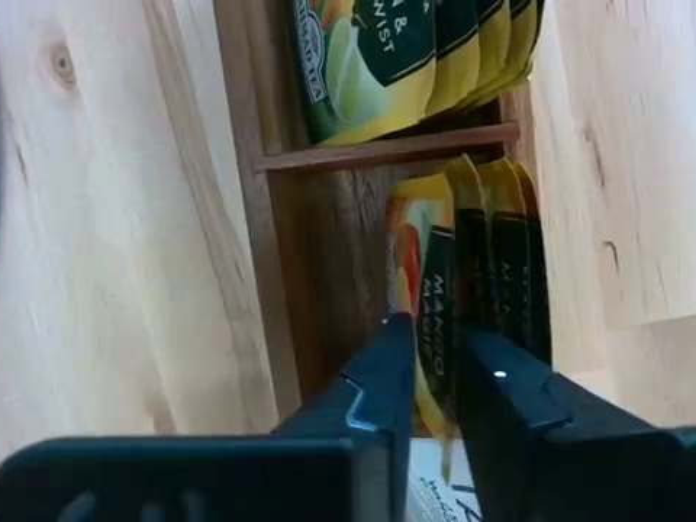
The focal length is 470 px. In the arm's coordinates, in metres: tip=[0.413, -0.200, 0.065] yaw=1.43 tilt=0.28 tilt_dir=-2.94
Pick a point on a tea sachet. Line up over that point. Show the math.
Tea sachet: pixel (434, 297)
Spot straight below the gripper: (440, 338)
Error right in the picture ≈ -0.002 m
Error up in the picture ≈ 0.011 m
Picture right, in the arm's axes = (cos(yaw), sin(yaw)) = (cos(1.43), sin(1.43)) = (0.140, 0.990)
Picture up, in the arm's axes = (-sin(yaw), cos(yaw)) = (-0.990, 0.140)
Move = error right × picture right + error up × picture up = -0.002 × (0.140, 0.990) + 0.011 × (-0.990, 0.140) = (-0.011, 0.000) m
Target = tip + move = (0.413, -0.200) + (-0.011, 0.000) = (0.402, -0.200) m
Distance to move = √((-0.011)² + 0.000²) = 0.011 m
Lined up already (within 0.02 m)? 0.011 < 0.02, so yes
